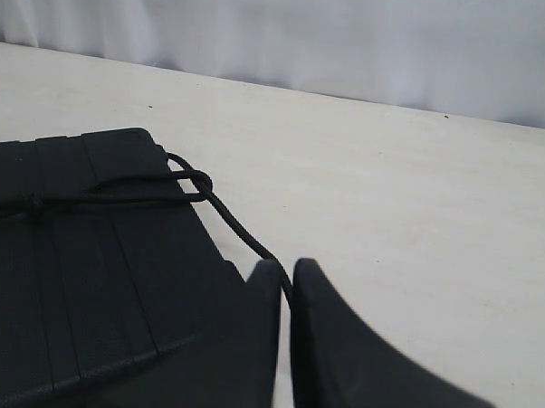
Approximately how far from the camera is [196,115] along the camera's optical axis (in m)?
0.612

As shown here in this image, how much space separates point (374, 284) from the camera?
15.04 inches

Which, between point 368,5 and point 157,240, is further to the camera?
point 368,5

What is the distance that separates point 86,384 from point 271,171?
0.323 m

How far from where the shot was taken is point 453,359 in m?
0.329

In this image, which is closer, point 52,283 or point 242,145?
point 52,283

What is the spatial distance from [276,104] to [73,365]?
1.654 feet

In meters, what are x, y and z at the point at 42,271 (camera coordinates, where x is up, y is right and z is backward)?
(-0.042, -0.142, -0.281)

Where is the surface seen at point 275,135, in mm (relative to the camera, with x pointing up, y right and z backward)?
(91, 4, -587)

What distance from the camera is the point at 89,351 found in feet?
0.788

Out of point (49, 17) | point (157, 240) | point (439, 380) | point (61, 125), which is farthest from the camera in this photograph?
point (49, 17)

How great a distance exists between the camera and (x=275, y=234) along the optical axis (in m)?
0.422

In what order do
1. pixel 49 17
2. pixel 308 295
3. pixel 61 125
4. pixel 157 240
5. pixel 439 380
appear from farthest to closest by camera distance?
pixel 49 17 → pixel 61 125 → pixel 157 240 → pixel 308 295 → pixel 439 380

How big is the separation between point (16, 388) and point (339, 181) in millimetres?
368

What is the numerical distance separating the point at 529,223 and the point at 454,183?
0.090 m

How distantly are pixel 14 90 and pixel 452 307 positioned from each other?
2.006ft

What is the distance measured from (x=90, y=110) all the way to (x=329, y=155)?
1.054ft

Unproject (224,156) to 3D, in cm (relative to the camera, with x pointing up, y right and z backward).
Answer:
(5.6, -5.6, -52.8)

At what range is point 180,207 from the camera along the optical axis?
1.141 ft

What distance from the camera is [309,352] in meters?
0.077

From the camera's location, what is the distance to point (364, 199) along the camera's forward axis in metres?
0.484

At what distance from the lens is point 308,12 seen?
64.1cm

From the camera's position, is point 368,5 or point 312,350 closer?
point 312,350
